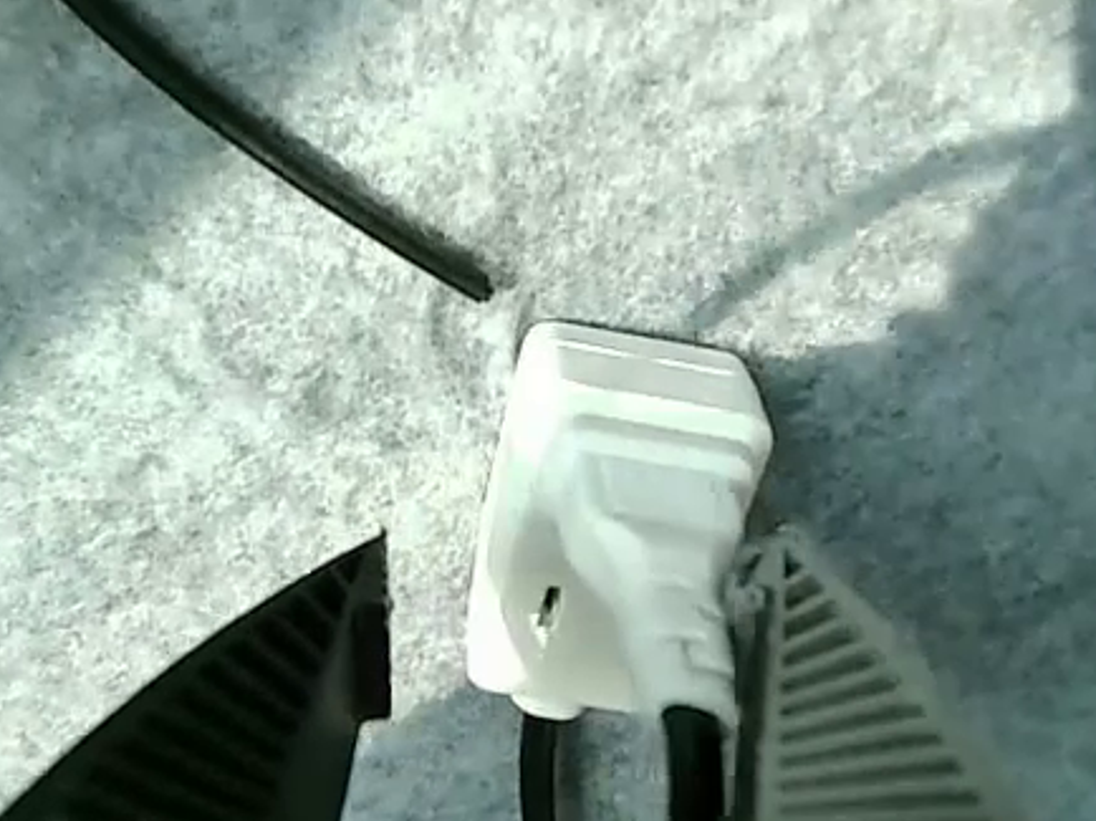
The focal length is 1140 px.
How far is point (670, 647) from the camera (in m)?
0.108
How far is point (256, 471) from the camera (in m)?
0.157
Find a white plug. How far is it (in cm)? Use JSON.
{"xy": [635, 443], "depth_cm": 13.1}
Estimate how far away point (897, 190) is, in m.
0.137
